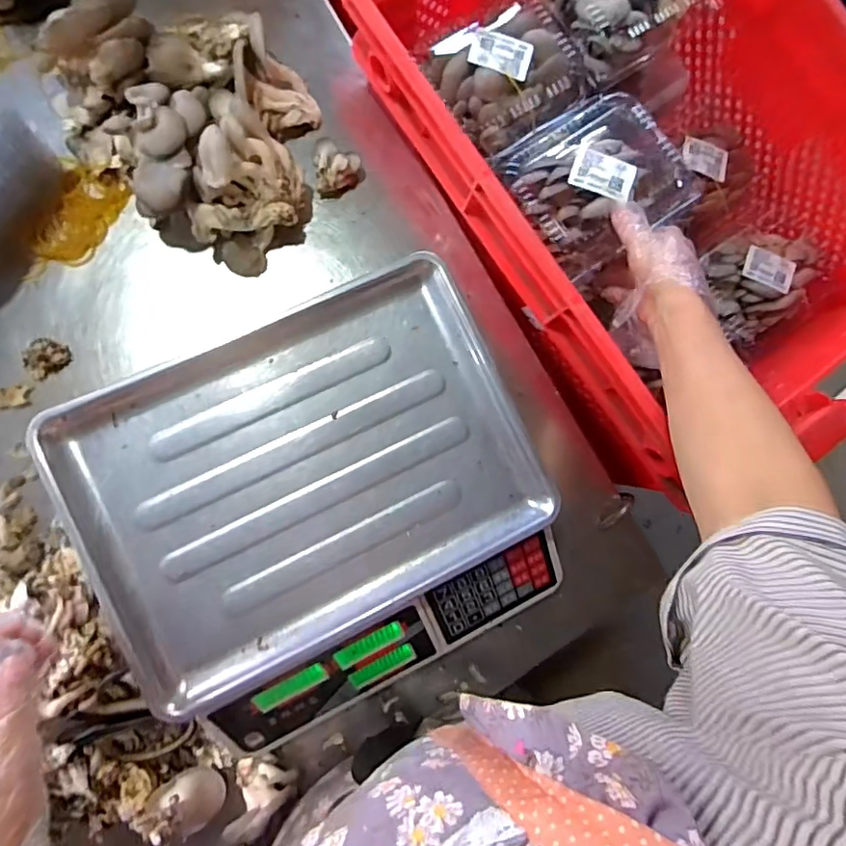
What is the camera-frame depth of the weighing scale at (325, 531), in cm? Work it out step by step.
Opposite edges: (98, 603), (517, 408)
Actual size across the view ≈ 39.9 cm
Size in pixels = √((517 − 98)² + (603 − 408)²) = 462 px
Focal length ≈ 560 px
Depth = focal length × actual size ÷ size in pixels = 560 × 39.9 ÷ 462 = 48.4 cm
